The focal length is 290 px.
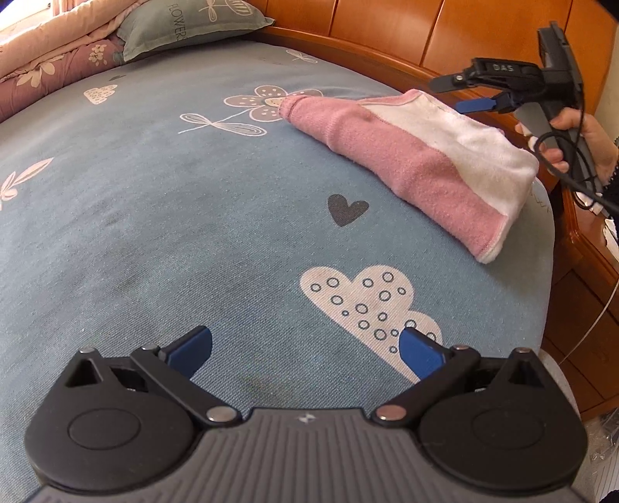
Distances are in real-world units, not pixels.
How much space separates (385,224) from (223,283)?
5.87 inches

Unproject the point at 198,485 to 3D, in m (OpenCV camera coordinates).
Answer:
(-0.020, 0.041, 0.038)

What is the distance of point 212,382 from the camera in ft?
0.487

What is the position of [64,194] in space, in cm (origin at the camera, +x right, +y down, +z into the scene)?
(-26.7, -7.5, 22.9)

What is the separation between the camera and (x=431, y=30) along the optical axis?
1.377ft

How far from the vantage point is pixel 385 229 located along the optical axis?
0.247 meters

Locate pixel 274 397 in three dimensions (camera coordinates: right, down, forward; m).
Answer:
(-0.017, 0.075, 0.146)

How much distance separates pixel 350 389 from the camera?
0.154m

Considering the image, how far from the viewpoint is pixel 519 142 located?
16.42 inches

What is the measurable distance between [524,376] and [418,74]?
0.626m

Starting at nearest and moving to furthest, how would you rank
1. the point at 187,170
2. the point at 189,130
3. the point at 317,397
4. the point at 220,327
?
the point at 317,397 < the point at 220,327 < the point at 187,170 < the point at 189,130

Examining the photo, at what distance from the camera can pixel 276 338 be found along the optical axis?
173mm

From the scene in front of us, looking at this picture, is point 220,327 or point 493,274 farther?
point 493,274

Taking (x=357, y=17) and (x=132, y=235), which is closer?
(x=132, y=235)

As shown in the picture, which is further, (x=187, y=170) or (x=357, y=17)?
(x=357, y=17)

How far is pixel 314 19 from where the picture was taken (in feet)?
1.884

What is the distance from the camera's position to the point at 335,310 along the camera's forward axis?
0.189 metres

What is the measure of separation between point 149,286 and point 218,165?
0.505 ft

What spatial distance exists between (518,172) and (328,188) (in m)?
0.240

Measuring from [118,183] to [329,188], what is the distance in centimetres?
22.1

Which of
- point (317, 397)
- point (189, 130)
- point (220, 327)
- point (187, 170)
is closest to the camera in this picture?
point (317, 397)

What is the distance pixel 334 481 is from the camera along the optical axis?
0.132 ft

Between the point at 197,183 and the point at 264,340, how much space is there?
0.172m
